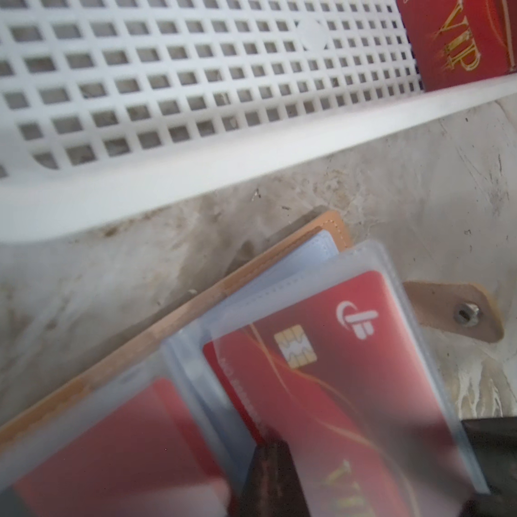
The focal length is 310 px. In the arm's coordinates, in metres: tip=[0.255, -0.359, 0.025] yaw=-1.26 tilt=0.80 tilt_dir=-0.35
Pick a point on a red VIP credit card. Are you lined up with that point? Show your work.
Red VIP credit card: at (335, 389)
Spot straight below the gripper: (254, 447)
Gap right in the picture ≈ 0.004 m
Gap up in the picture ≈ 0.023 m
Picture right, in the arm's axes = (cos(yaw), sin(yaw)) = (cos(-1.26), sin(-1.26)) = (0.306, -0.952)
Picture up, in the arm's axes = (-sin(yaw), cos(yaw)) = (0.952, 0.306)
Move = gap right × picture right + gap up × picture up = 0.004 × (0.306, -0.952) + 0.023 × (0.952, 0.306) = (0.023, 0.003) m
Goal = tip + move = (0.255, -0.359) + (0.023, 0.003) = (0.278, -0.356) m
Length of the move = √(0.023² + 0.003²) = 0.023 m
Lined up (within 0.02 m)? 0.023 ≥ 0.02, so no
